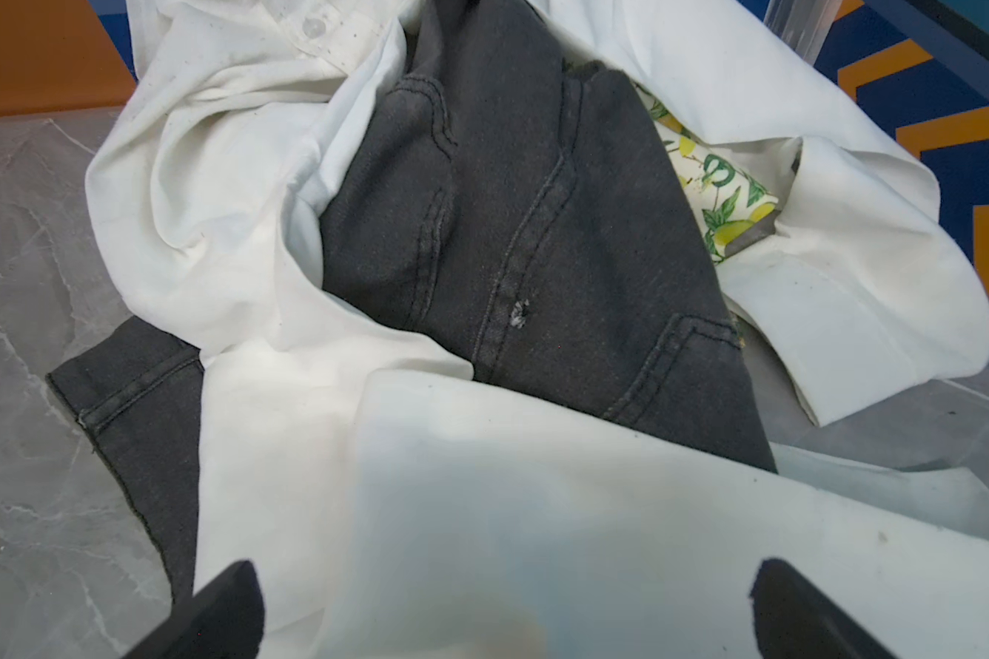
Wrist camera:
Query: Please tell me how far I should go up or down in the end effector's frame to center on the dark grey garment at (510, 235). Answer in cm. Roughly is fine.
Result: up: 3
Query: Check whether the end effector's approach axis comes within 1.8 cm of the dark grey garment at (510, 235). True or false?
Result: False.
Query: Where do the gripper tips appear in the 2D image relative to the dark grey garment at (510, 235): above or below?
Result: Below.
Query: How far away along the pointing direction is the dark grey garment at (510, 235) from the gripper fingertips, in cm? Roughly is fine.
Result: 10
